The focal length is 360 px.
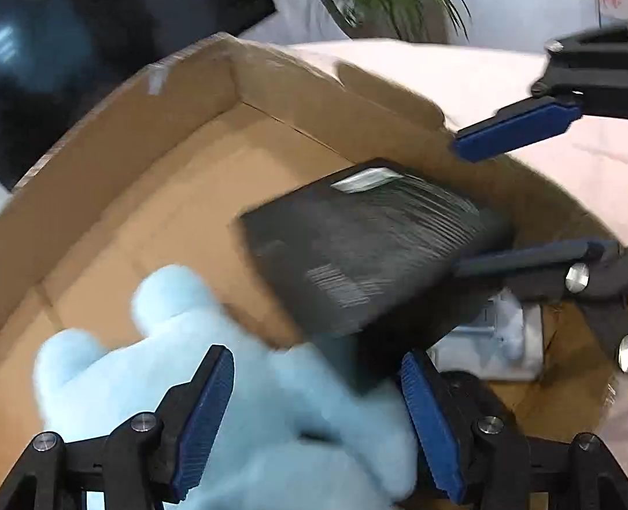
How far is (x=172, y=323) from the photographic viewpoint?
0.150 metres

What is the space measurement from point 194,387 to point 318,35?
5.346 ft

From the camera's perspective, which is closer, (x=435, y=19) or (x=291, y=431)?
(x=291, y=431)

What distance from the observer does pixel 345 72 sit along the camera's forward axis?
19.0cm

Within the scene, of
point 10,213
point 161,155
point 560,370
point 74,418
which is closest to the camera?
point 74,418

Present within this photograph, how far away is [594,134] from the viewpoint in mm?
275

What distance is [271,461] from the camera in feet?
0.371

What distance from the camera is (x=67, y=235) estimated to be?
24.1cm

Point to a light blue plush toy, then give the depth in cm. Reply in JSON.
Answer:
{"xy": [255, 448], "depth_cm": 11.7}

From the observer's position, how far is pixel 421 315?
123mm

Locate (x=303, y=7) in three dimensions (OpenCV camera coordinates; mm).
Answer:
(-41, -1062, 1265)

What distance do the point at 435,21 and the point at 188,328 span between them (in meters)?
1.451

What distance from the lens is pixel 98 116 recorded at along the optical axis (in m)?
0.223

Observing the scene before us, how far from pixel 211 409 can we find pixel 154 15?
1160 millimetres

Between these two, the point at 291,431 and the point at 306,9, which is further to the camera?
the point at 306,9

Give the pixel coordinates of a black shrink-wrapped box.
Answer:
(370, 246)

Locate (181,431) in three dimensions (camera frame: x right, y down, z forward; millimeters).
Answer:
(-31, 41, 72)

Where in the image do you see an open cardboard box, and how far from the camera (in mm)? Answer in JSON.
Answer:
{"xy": [93, 194], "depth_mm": 247}

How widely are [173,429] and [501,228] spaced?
136mm

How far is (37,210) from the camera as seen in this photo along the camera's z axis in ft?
0.702
